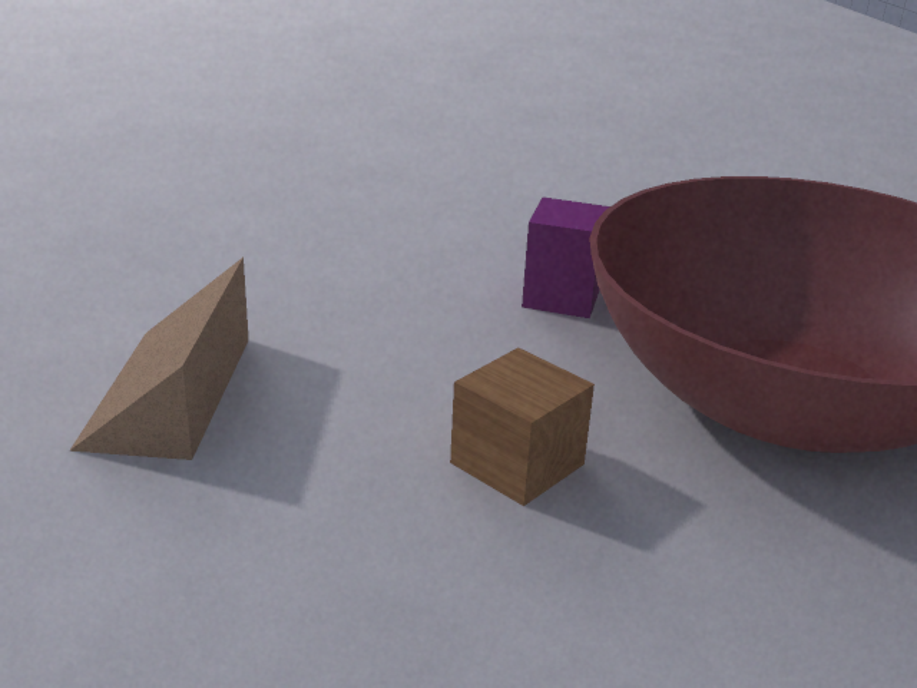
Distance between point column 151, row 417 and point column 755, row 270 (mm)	302mm
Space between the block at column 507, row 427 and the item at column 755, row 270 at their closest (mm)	27mm
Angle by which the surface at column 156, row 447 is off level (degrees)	90 degrees
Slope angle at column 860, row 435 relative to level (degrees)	56 degrees
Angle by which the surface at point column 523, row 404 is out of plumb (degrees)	90 degrees
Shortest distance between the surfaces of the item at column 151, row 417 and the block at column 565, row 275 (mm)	138mm
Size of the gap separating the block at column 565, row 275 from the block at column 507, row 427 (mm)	105mm
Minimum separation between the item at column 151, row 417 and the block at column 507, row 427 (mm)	101mm
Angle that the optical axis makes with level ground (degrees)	30 degrees
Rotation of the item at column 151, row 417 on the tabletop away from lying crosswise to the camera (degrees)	86 degrees
